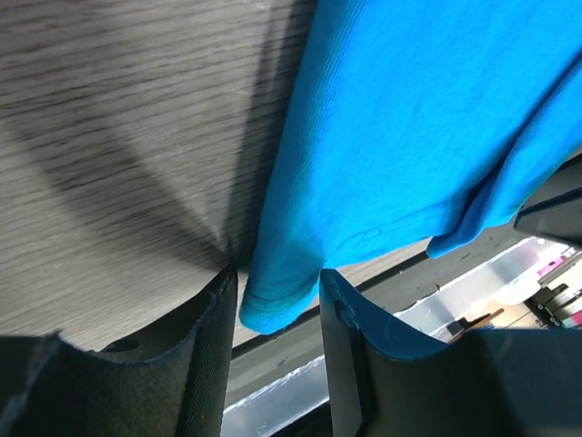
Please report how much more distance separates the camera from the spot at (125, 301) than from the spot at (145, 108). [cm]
approx. 4.8 cm

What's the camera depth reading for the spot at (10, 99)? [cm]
approx. 6.3 cm

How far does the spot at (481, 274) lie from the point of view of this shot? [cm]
approx. 47.7 cm

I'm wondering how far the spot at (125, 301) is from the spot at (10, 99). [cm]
approx. 7.9 cm

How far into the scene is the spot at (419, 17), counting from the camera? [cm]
approx. 9.3 cm

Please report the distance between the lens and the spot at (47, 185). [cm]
approx. 7.9 cm

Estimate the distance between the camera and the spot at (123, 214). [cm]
approx. 9.6 cm

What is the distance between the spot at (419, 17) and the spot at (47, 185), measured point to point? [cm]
approx. 9.4 cm

